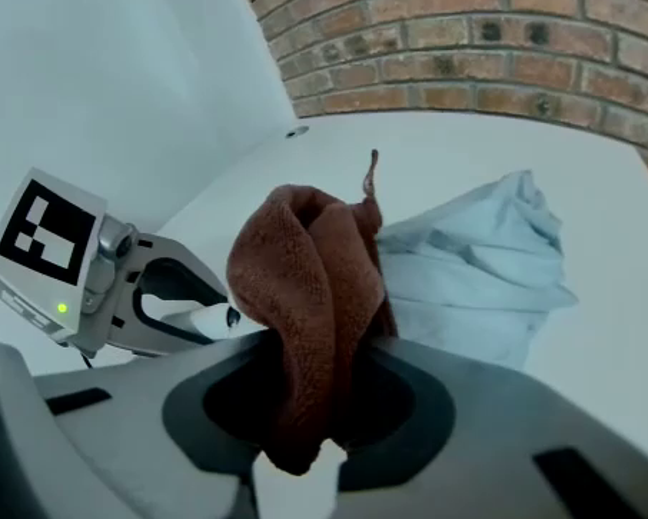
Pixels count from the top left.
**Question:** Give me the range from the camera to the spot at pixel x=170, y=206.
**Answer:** Around 0.518 m.

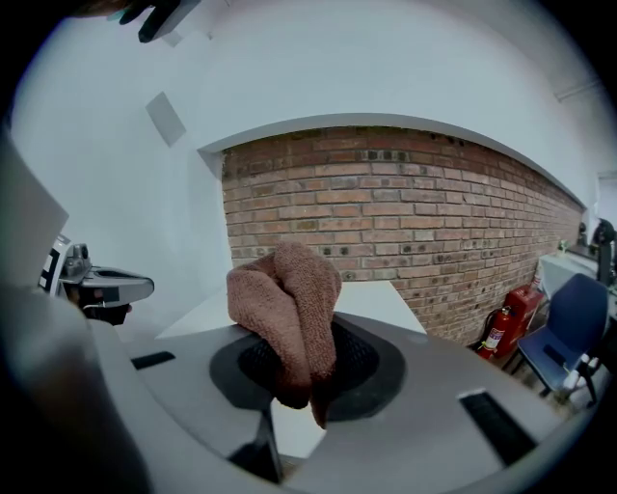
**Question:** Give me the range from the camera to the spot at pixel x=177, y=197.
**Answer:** Around 0.471 m.

